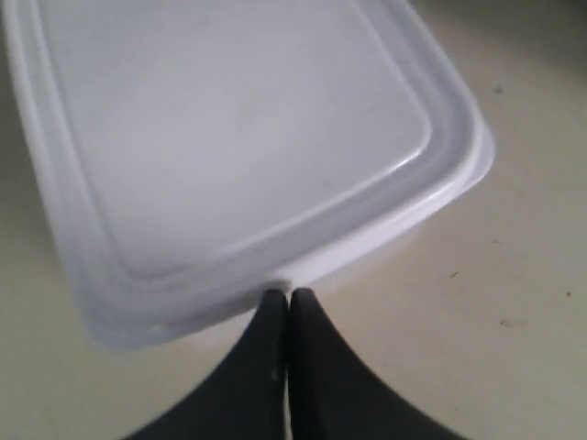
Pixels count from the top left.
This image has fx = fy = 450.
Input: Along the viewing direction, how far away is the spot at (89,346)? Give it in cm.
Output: 18.4 centimetres
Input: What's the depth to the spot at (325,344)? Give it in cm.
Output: 8.7 centimetres
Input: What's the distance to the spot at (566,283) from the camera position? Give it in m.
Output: 0.179 metres
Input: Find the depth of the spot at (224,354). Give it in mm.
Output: 178 millimetres
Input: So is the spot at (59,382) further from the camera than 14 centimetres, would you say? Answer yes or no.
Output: yes
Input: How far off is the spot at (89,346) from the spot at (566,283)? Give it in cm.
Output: 19.1 centimetres
